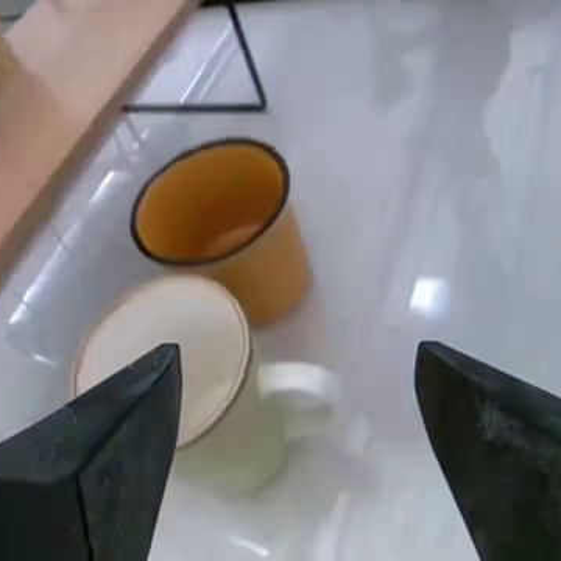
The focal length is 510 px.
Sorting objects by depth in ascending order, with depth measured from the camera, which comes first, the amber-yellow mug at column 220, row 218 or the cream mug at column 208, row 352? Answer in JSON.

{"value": "the cream mug"}

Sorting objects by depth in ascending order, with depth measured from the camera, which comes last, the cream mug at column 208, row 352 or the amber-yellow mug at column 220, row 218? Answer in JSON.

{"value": "the amber-yellow mug"}

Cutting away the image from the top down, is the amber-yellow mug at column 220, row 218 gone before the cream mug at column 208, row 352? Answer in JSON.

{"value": "yes"}

